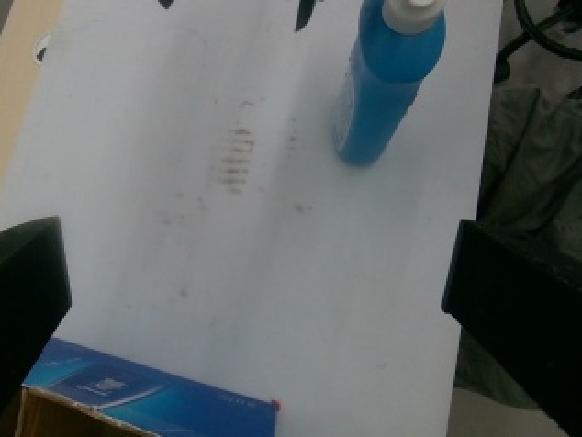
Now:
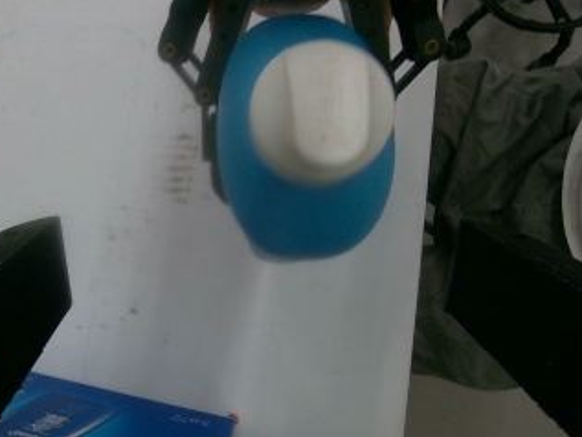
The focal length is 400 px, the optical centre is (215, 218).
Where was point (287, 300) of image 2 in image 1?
[334, 293]
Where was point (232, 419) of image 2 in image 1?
[274, 406]
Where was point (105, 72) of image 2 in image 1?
[169, 68]
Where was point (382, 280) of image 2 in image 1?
[430, 280]
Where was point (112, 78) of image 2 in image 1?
[175, 73]
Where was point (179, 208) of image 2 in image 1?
[232, 199]
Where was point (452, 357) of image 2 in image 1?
[492, 366]
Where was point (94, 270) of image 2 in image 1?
[147, 253]
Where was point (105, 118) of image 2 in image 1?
[166, 110]
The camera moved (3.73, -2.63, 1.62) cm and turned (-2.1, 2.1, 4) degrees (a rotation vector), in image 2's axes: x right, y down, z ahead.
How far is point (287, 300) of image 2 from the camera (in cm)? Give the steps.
Match in image 1: (334, 293)
Lens distortion: small
Without the rotation = (334, 293) rotated by (2.1, -2.1, -4) degrees = (322, 269)
Shift in x = 322 − 287 = 35 px
Pixels from centre = 322 − 215 = 107 px
Depth = (focal length × move right − pixels from centre × move ahead) ÷ shift = (400 × 3.73 − 107 × 1.62) ÷ 35 = (1492 − 173.34) ÷ 35 = 1318.66 ÷ 35 = 37.7 cm
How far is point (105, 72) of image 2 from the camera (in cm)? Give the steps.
Match in image 1: (169, 68)
Lens distortion: small
Without the rotation = (169, 68) rotated by (2.1, -2.1, -4) degrees = (142, 54)
Shift in x = 142 − 105 = 37 px
Pixels from centre = 142 − 215 = -73 px
Depth = (focal length × move right − pixels from centre × move ahead) ÷ shift = (400 × 3.73 − (-73) × 1.62) ÷ 37 = (1492 − (-118.26)) ÷ 37 = 1610.26 ÷ 37 = 43.5 cm
